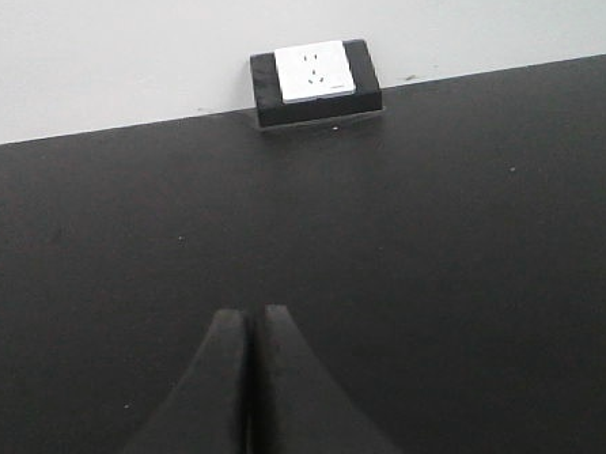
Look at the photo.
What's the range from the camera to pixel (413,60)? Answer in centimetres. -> about 87.0cm
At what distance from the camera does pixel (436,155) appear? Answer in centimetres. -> about 65.6cm
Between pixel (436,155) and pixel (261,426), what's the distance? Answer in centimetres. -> about 57.9cm
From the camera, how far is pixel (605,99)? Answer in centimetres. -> about 74.3cm
